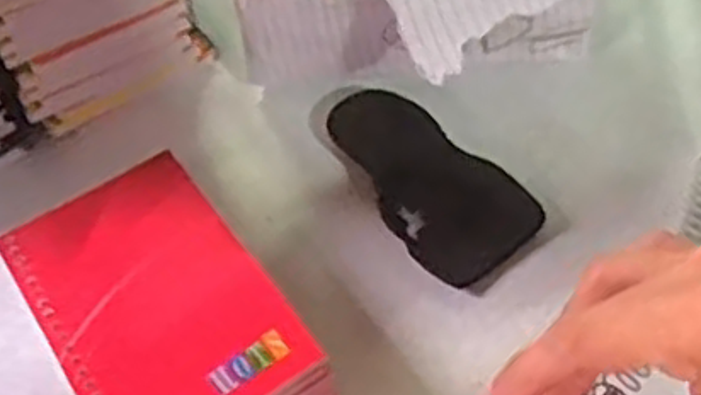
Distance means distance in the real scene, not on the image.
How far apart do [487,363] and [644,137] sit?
152mm

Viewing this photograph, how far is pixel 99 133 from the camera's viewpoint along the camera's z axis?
20.45 inches

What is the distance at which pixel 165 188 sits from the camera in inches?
17.05

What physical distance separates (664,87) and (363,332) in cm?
20.8

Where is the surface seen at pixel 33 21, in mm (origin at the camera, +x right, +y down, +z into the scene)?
(-146, -82, 463)

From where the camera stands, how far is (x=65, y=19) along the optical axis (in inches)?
18.50

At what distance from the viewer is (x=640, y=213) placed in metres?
0.46

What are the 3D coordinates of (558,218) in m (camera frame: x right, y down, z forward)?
(0.099, 0.010, 0.451)

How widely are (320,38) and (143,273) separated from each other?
0.14m

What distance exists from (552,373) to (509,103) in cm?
24.0

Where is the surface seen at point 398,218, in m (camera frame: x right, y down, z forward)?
(0.023, 0.010, 0.453)

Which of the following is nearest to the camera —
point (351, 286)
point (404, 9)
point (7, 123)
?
point (404, 9)

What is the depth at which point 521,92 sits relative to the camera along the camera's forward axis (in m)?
0.50

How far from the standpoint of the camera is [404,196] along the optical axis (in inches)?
18.04

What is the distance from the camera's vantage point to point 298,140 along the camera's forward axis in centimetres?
50.1

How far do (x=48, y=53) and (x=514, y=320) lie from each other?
0.26m

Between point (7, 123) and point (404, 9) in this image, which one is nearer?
point (404, 9)

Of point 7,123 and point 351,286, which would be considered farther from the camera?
point 7,123

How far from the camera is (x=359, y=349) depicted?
42.6 cm

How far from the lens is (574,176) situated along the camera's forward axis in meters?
0.47

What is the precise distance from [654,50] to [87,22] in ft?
0.96

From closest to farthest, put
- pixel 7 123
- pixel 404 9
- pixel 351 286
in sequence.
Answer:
pixel 404 9
pixel 351 286
pixel 7 123
